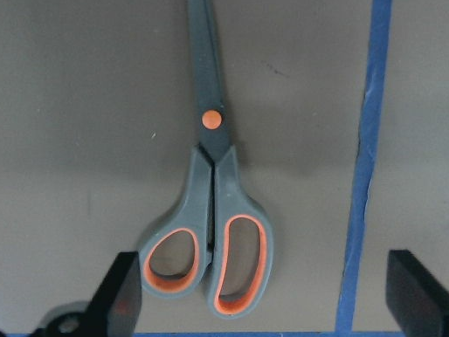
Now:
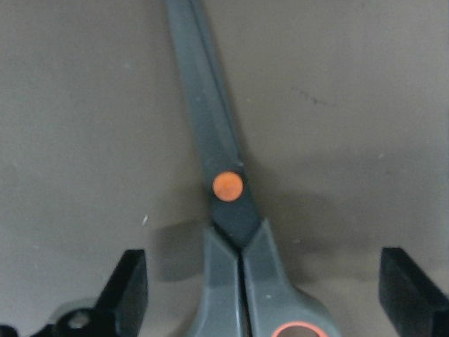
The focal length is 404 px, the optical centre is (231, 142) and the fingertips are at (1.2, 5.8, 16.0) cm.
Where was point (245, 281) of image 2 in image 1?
[215, 184]
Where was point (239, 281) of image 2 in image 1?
[211, 183]
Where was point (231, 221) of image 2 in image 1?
[210, 142]
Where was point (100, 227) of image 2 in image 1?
[122, 136]
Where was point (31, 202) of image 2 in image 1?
[78, 112]
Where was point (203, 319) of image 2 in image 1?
[183, 205]
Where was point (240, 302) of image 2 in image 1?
[210, 196]
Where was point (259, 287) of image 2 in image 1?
[223, 188]
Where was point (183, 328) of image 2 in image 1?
[169, 213]
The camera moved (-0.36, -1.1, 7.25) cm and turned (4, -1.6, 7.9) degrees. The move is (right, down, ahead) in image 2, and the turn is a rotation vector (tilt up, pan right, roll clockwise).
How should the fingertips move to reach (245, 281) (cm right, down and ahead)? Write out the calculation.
In image 1: (215, 184)
Lens distortion: small
Corrected for the turn = (215, 184) rotated by (-4, 1.6, -7.9) degrees = (234, 214)
Disparity in y = 214 - 281 = -67 px
Pixels from centre = 214 - 142 = 72 px
Depth = (focal length * move down - pixels from centre * move ahead) / disparity = (404 * (-1.1) - 72 * 7.25) / (-67) = (-444.4 - 522) / (-67) = -966.4 / (-67) = 14.4 cm
Right of the camera = (x - centre x) * depth / focal length = (245 - 231) * 14.4 / 404 = 0.5 cm
Down from the camera = (y - centre y) * depth / focal length = (281 - 142) * 14.4 / 404 = 5.0 cm
Offset = (right, down, depth) - fingertips = (0.5, 5.0, 14.4) - (1.2, 5.8, 16.0) = (-0.7, -0.8, -1.6) cm
Would closing now pinch that exact spot? maybe
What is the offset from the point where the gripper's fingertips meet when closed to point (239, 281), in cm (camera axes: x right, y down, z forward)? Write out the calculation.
In image 1: (211, 183)
Lens distortion: small
Corrected for the turn = (211, 183) rotated by (-4, 1.6, -7.9) degrees = (230, 213)
Disparity in y = 213 - 281 = -68 px
Pixels from centre = 213 - 142 = 71 px
Depth = (focal length * move down - pixels from centre * move ahead) / disparity = (404 * (-1.1) - 71 * 7.25) / (-68) = (-444.4 - 514.75) / (-68) = -959.15 / (-68) = 14.1 cm
Right of the camera = (x - centre x) * depth / focal length = (239 - 231) * 14.1 / 404 = 0.3 cm
Down from the camera = (y - centre y) * depth / focal length = (281 - 142) * 14.1 / 404 = 4.9 cm
Offset = (right, down, depth) - fingertips = (0.3, 4.9, 14.1) - (1.2, 5.8, 16.0) = (-0.9, -0.9, -1.9) cm
Would closing now pinch that exact spot? maybe
